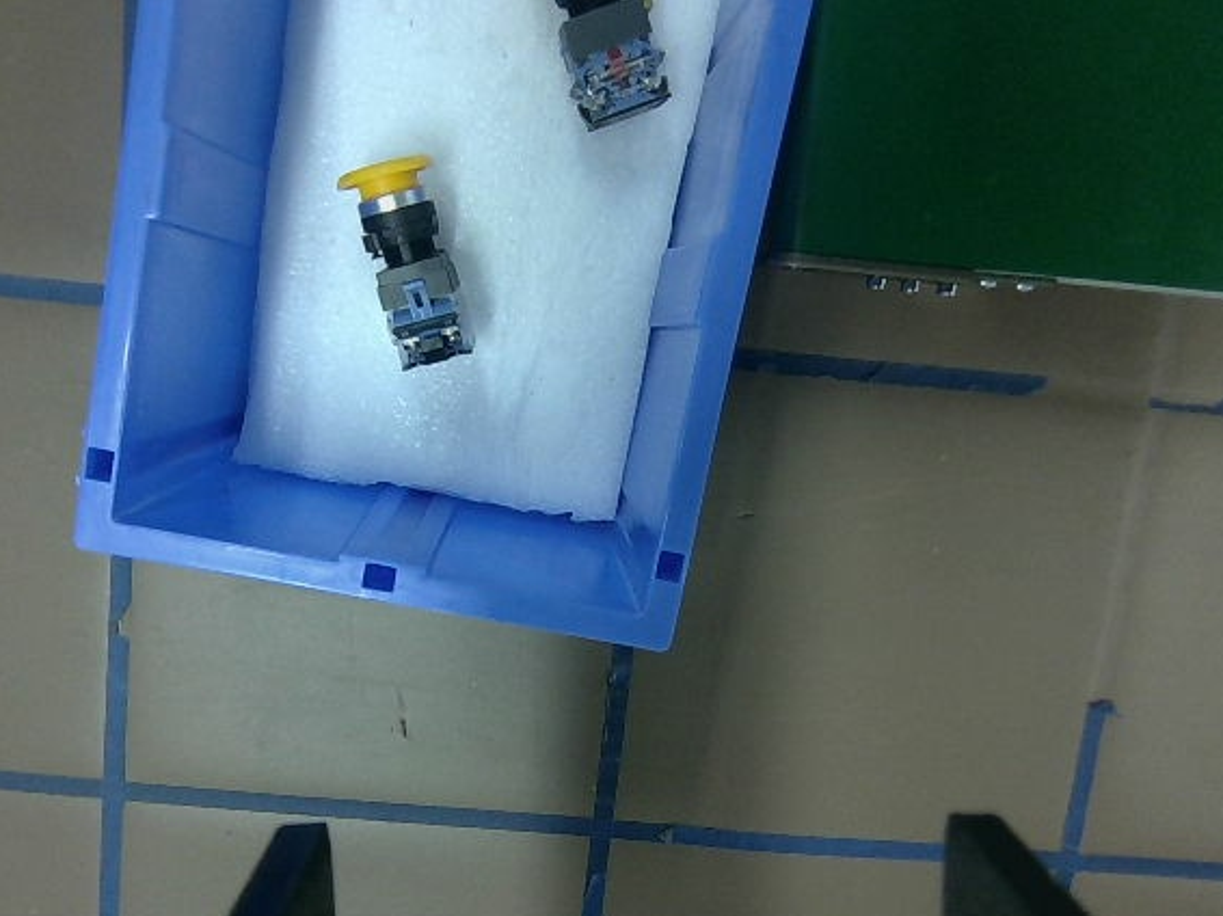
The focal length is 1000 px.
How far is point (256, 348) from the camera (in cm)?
41.9
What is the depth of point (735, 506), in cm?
47.4
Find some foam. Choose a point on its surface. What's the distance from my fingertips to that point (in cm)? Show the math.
Where the fingertips would meet: pixel (630, 845), depth ~ 16.0 cm
Foam: pixel (413, 59), depth ~ 40.0 cm
Forward = object depth - fingertip depth = 40.0 - 16.0 = 24.0 cm
Right of the fingertips ~ -6.8 cm
Down from the fingertips ~ -22.8 cm
Straight-line distance = sqrt(forward**2 + right**2 + down**2) = sqrt(24.0**2 + (-6.8)**2 + (-22.8)**2) = 33.8 cm
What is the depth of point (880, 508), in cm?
47.7
